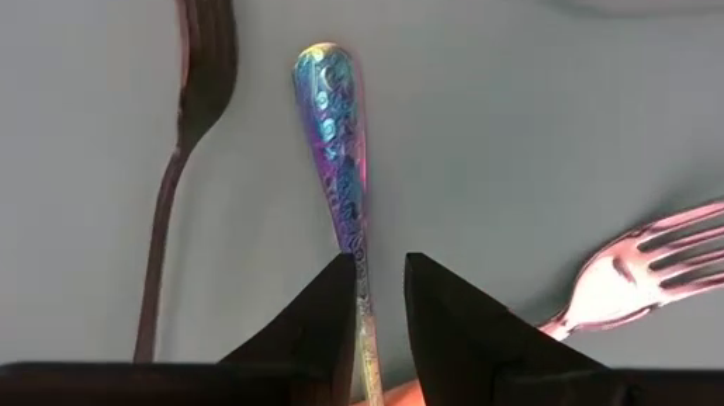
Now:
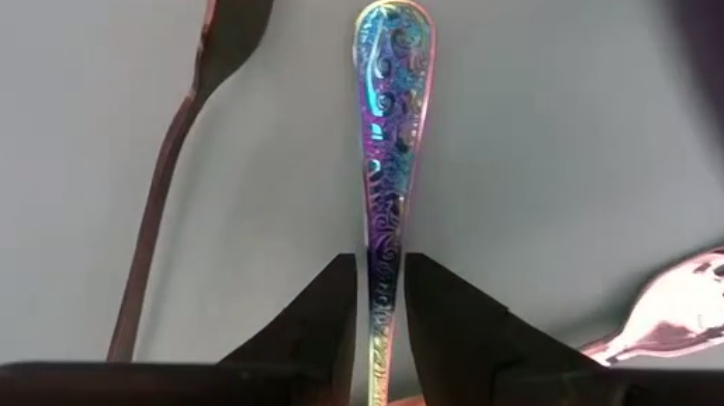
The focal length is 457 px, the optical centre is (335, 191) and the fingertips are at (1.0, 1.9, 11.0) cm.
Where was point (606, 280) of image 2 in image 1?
[546, 263]
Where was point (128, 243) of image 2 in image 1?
[138, 274]
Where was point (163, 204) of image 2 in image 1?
[165, 241]
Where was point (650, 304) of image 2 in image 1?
[588, 282]
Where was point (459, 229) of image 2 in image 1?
[417, 231]
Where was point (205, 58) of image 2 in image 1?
[184, 120]
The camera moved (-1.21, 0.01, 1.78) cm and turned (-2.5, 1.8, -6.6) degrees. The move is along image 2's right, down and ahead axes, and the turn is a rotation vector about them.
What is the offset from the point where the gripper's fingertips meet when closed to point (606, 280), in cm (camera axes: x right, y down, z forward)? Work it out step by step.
Same point in image 1: (546, 263)
Lens distortion: small
With the camera's turn undone = (546, 263) rotated by (2.5, -1.8, 6.6) degrees = (519, 264)
Parallax in x = 519 - 606 = -87 px
Pixels from centre = 519 - 335 = 184 px
Depth = (focal length * move right - pixels from centre * move ahead) / parallax = (457 * (-1.21) - 184 * 1.78) / (-87) = (-552.97 - 327.52) / (-87) = -880.49 / (-87) = 10.1 cm
Right of the camera = (x - centre x) * depth / focal length = (606 - 335) * 10.1 / 457 = 6.0 cm
Down from the camera = (y - centre y) * depth / focal length = (280 - 191) * 10.1 / 457 = 2.0 cm
Offset = (right, down, depth) - fingertips = (6.0, 2.0, 10.1) - (1.0, 1.9, 11.0) = (5.0, 0.1, -0.9) cm
Between the fingers? no
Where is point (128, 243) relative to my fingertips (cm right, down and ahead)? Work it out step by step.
Same point in image 1: (138, 274)
Lens distortion: small
With the camera's turn undone = (138, 274) rotated by (2.5, -1.8, 6.6) degrees = (115, 230)
Parallax in x = 115 - 128 = -13 px
Pixels from centre = 115 - 335 = -220 px
Depth = (focal length * move right - pixels from centre * move ahead) / parallax = (457 * (-1.21) - (-220) * 1.78) / (-13) = (-552.97 - (-391.6)) / (-13) = -161.37 / (-13) = 12.4 cm
Right of the camera = (x - centre x) * depth / focal length = (128 - 335) * 12.4 / 457 = -5.6 cm
Down from the camera = (y - centre y) * depth / focal length = (243 - 191) * 12.4 / 457 = 1.4 cm
Offset = (right, down, depth) - fingertips = (-5.6, 1.4, 12.4) - (1.0, 1.9, 11.0) = (-6.6, -0.5, 1.4) cm
Between the fingers? no
